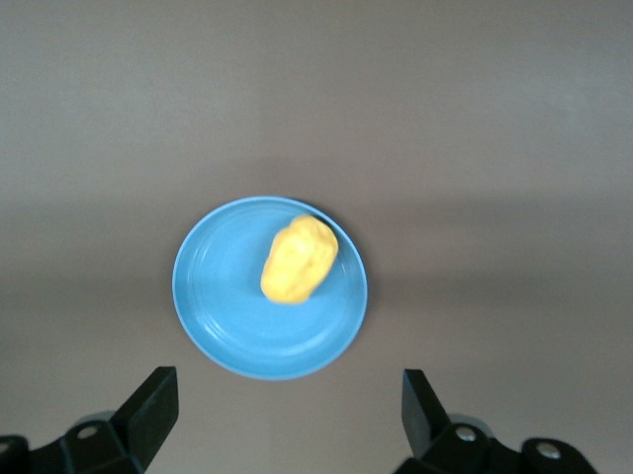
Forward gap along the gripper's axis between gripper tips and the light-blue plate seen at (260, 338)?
24.8 centimeters
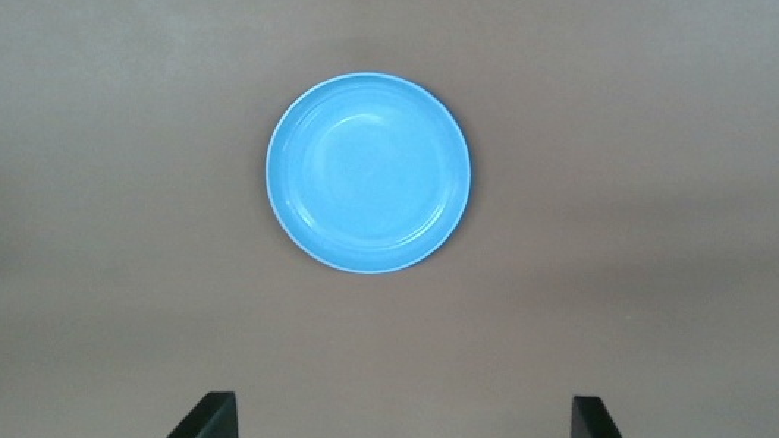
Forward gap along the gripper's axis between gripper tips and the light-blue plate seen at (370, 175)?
41.5 centimeters
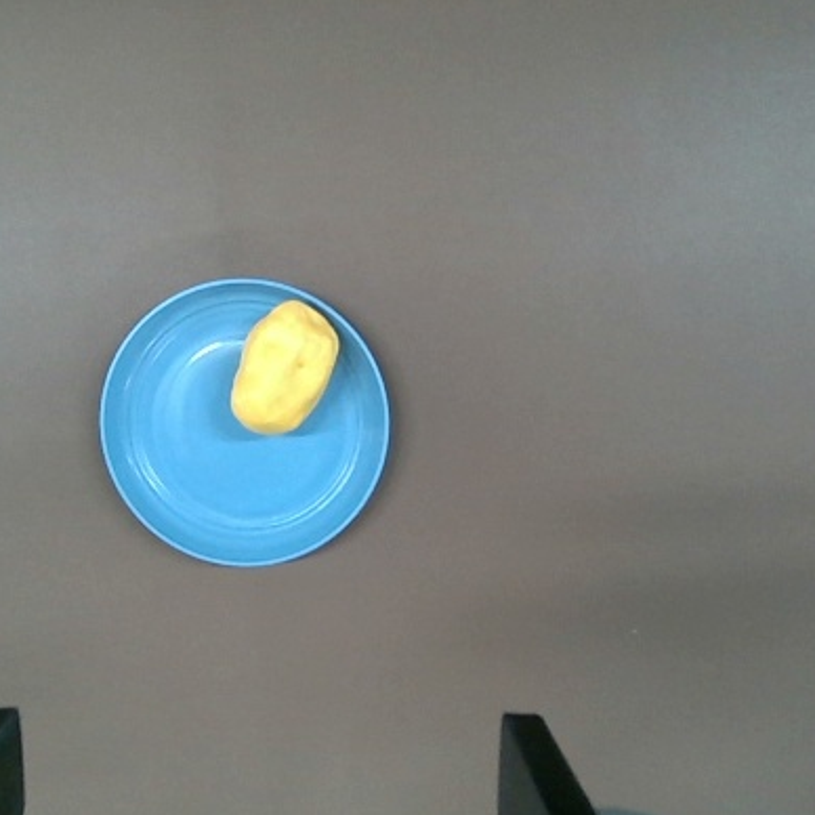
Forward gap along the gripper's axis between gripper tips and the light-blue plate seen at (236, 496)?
41.8 centimeters
